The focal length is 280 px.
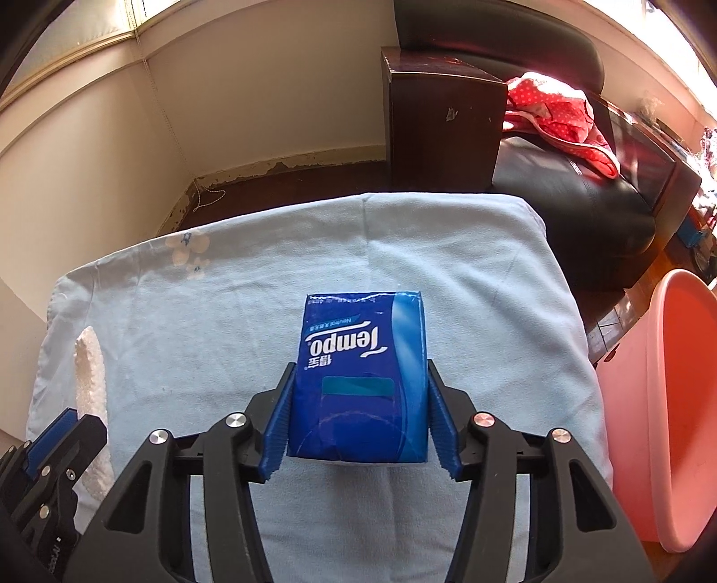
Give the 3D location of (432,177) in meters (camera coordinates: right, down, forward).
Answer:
(0.125, -0.201, 0.431)

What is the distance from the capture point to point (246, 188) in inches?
44.92

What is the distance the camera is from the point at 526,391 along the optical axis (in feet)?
0.396

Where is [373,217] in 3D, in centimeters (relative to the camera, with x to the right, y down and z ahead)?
(0.9, -5.4, 18.8)

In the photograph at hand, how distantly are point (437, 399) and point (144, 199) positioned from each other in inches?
48.58

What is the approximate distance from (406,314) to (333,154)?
3.932ft

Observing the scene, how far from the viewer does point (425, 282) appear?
16.4 cm

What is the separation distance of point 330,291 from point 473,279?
0.089 metres

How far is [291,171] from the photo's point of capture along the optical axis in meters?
1.167

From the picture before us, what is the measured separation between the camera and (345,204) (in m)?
0.192

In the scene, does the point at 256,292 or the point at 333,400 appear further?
the point at 256,292

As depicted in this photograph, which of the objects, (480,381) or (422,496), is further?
(480,381)

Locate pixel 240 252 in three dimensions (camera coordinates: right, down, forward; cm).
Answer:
(-8.8, -3.2, 19.0)

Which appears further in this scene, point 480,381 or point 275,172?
point 275,172

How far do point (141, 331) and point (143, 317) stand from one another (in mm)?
13

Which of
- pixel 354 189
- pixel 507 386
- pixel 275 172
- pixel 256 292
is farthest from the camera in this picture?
pixel 275 172

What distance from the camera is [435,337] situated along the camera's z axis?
14.7cm

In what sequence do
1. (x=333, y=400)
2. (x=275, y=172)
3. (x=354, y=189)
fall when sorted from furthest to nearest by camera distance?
1. (x=275, y=172)
2. (x=354, y=189)
3. (x=333, y=400)

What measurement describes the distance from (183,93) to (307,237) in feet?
3.959

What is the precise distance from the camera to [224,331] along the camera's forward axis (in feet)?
0.525

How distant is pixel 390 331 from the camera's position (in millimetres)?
109

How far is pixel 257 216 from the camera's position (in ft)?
0.635

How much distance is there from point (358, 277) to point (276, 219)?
0.077m
